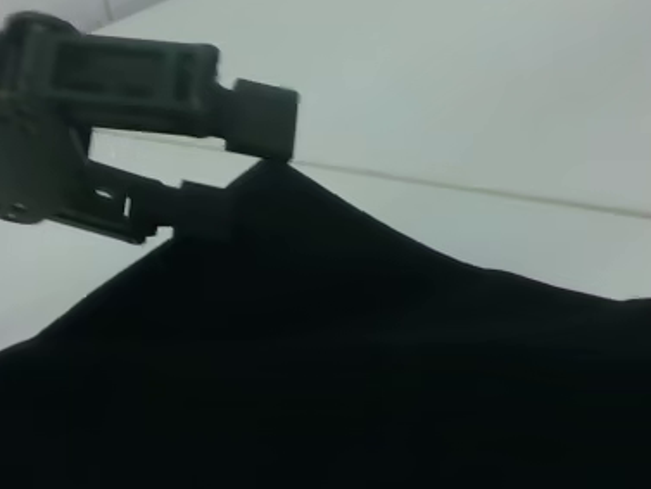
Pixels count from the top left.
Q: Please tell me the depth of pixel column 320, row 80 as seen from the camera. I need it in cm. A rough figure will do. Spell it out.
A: Sixty-five centimetres.
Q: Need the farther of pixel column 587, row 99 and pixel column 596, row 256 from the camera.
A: Pixel column 587, row 99.
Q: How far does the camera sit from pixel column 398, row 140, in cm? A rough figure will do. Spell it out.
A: Fifty-three centimetres.
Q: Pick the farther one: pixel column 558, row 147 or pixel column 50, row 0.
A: Pixel column 50, row 0.
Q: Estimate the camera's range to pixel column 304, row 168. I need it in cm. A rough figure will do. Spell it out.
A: Fifty-two centimetres.
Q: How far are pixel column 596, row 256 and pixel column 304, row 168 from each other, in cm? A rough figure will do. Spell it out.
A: Eighteen centimetres.
